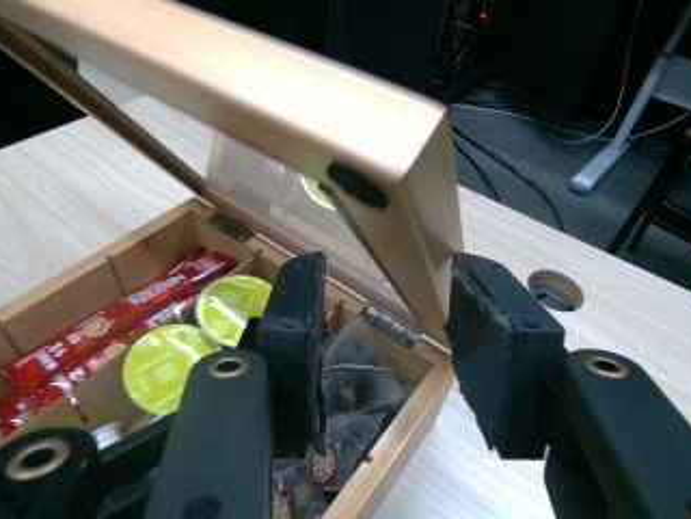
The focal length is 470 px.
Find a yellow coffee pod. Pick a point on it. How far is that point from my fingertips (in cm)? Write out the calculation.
Where the fingertips would meet: pixel (384, 286), depth ≈ 11.2 cm
Yellow coffee pod: pixel (160, 357), depth ≈ 25.6 cm
Forward = object depth - fingertip depth = 25.6 - 11.2 = 14.4 cm
Right of the fingertips ≈ -11.1 cm
Down from the fingertips ≈ 4.8 cm
Total distance = √(forward² + right² + down²) = √(14.4² + (-11.1)² + 4.8²) = 18.8 cm
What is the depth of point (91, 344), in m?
0.276
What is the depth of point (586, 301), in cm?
41.3
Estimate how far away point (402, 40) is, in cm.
164.1
